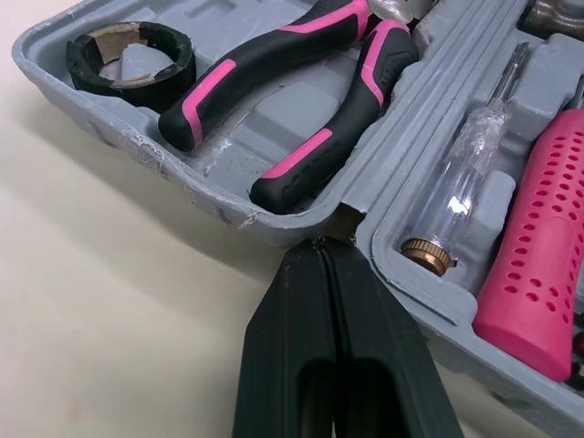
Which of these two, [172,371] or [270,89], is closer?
[172,371]

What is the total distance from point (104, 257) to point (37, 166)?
1.76 inches

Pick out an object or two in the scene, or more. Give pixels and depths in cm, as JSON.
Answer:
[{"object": "tool case", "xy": [274, 225], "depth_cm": 8.9}, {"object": "pink perforated plastic handle", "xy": [537, 265], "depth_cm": 9.0}, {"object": "black-and-pink-handled pliers", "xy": [301, 159], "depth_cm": 10.1}]

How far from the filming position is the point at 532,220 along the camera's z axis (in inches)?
3.92

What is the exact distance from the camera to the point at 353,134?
0.112m

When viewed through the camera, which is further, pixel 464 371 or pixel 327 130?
pixel 327 130

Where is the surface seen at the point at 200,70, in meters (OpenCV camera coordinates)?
(-0.033, -0.053, 0.126)

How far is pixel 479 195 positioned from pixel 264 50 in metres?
0.084

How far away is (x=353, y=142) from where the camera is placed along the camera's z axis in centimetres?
11.1

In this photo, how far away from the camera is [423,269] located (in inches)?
3.44

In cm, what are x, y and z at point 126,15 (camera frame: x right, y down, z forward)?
(-6.5, -8.0, 13.8)

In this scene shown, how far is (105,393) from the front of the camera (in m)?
0.087

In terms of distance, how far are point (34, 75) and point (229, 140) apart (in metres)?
0.062

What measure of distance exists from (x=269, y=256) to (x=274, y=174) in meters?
0.025

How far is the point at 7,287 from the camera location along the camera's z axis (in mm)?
98

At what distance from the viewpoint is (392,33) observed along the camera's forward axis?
0.134m

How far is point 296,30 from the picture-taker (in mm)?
126

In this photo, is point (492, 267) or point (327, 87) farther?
point (327, 87)
